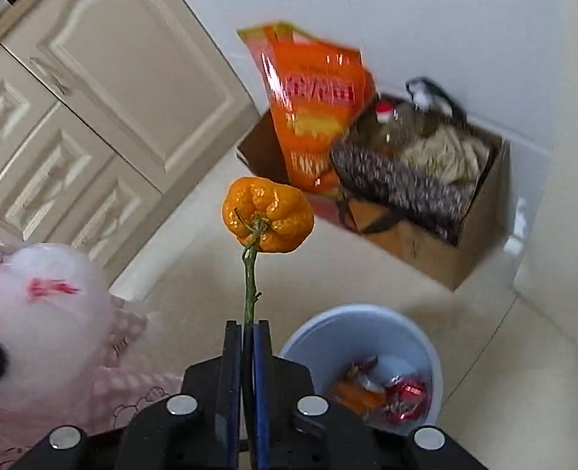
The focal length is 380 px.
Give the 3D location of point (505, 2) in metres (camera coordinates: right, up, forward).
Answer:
(0.269, 0.274, 0.330)

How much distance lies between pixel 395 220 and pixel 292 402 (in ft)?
1.601

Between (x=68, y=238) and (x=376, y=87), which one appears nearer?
(x=376, y=87)

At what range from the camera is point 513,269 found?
27.80 inches

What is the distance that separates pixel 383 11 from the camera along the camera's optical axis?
1.625 ft

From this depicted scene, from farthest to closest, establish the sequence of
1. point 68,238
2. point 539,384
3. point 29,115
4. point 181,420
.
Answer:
point 68,238 > point 29,115 > point 539,384 > point 181,420

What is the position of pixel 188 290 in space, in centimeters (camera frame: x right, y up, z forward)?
(-27.7, -15.4, 100.8)

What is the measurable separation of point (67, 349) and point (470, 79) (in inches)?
23.22

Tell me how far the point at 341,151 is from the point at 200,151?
62.6cm

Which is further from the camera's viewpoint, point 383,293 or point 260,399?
point 383,293

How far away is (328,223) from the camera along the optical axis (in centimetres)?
94.4

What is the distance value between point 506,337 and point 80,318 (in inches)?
29.69

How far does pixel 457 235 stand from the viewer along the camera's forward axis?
0.535 metres

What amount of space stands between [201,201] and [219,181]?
84mm

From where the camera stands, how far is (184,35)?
890 mm

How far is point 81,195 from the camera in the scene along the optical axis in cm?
90.8

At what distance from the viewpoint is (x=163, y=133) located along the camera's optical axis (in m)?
1.002

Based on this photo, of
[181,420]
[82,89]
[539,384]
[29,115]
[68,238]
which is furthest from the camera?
[68,238]

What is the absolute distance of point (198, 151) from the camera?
1117 millimetres

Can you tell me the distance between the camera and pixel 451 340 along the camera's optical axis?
69.8 centimetres

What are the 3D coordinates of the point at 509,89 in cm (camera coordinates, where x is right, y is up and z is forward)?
(32.2, 20.6, 44.4)

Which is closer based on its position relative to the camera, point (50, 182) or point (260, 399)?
point (260, 399)

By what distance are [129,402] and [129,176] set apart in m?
0.789
